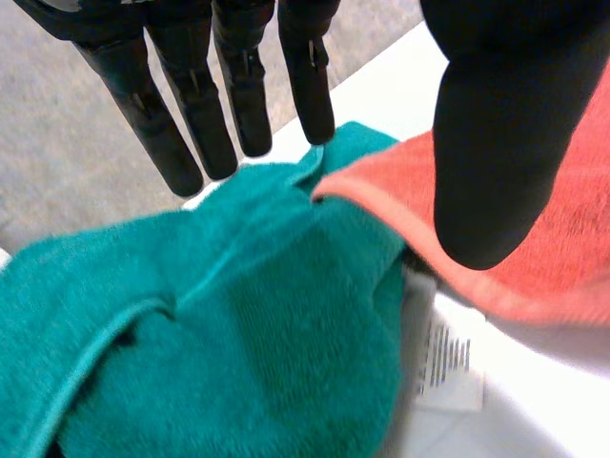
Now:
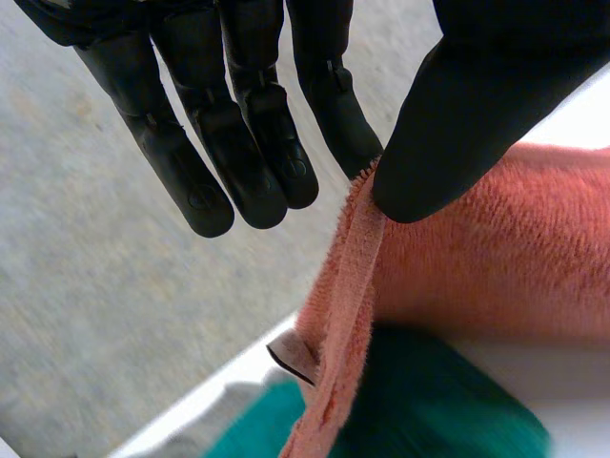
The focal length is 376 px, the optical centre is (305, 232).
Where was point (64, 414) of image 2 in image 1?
[56, 233]
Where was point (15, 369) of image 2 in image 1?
[1, 192]
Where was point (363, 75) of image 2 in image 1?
out of view
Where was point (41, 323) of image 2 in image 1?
[16, 149]
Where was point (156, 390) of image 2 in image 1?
[138, 214]
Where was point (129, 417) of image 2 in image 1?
hidden
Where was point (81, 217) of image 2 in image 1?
[34, 37]
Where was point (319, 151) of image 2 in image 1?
out of view
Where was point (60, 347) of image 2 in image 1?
[40, 173]
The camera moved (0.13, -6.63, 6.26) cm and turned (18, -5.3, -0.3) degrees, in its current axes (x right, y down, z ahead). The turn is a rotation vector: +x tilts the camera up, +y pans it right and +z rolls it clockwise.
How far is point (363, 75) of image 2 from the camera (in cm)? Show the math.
Same point in image 1: out of view, so can't triangulate
Depth by eye: about 60.2 cm
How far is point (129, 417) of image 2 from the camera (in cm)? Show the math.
Same point in image 1: hidden, so can't triangulate
Depth by eye: about 51.5 cm
